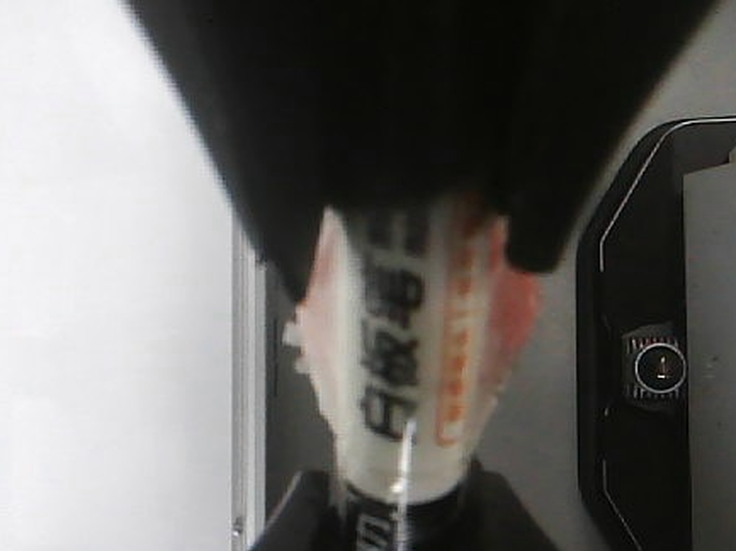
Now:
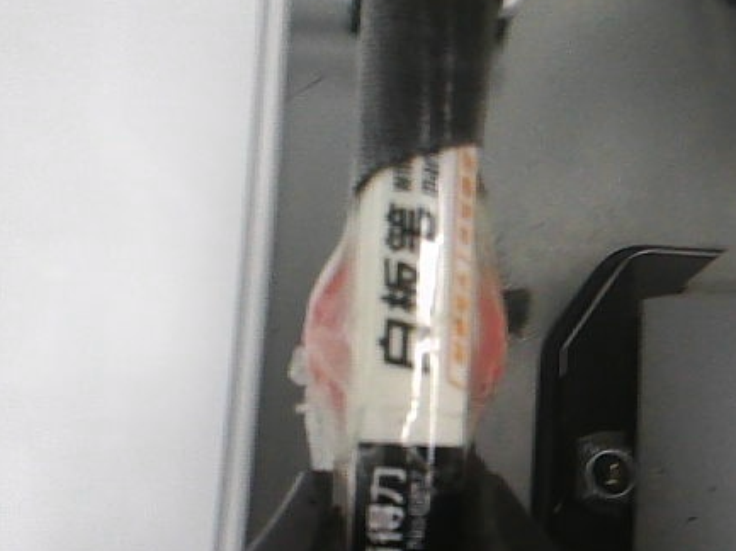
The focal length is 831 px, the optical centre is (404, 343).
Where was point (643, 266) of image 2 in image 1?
[683, 139]
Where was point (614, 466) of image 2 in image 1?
[663, 359]
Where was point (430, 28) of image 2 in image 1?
moved
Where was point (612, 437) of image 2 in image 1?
[660, 330]
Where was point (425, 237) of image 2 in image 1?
moved
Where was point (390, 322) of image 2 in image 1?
moved
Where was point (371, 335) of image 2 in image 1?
moved
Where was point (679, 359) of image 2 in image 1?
[726, 235]
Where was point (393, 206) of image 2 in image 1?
moved
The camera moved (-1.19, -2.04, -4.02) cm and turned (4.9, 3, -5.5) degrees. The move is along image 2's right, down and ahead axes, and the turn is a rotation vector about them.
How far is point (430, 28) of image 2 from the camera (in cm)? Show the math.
Same point in image 1: it moved, so can't triangulate
Depth by eye ≈ 10.8 cm
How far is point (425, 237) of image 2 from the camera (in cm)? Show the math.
Same point in image 1: it moved, so can't triangulate
Depth by eye ≈ 10.6 cm
